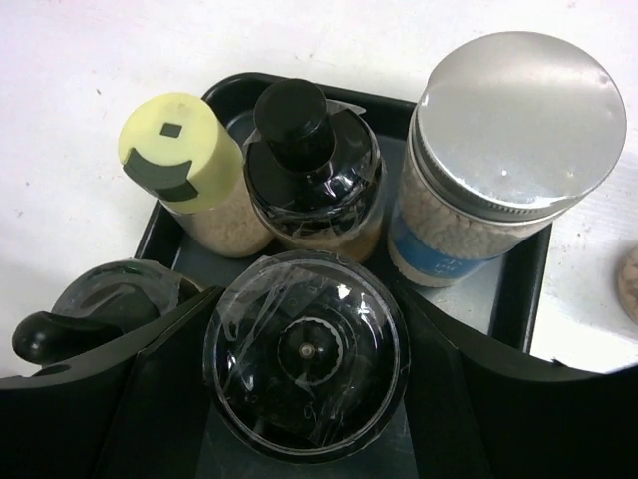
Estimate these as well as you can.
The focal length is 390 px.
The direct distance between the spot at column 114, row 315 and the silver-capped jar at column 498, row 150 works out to 14.3 centimeters.
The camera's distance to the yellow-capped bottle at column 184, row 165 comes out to 16.5 centimeters.
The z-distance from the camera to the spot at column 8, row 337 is 26.9 centimeters.
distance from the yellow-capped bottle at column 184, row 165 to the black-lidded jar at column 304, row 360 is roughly 10.0 centimeters
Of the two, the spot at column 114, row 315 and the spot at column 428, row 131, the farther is the spot at column 114, row 315.
